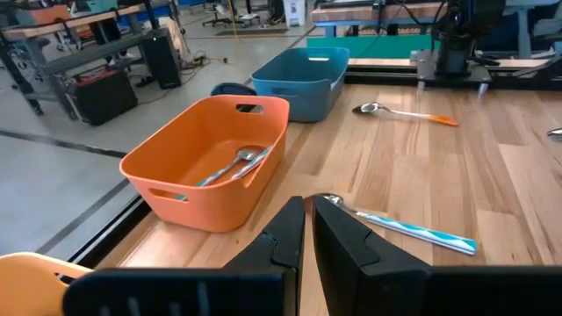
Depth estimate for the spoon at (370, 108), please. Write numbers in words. Fifty-one centimetres.
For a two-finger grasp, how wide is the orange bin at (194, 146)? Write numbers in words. Twenty-one centimetres.
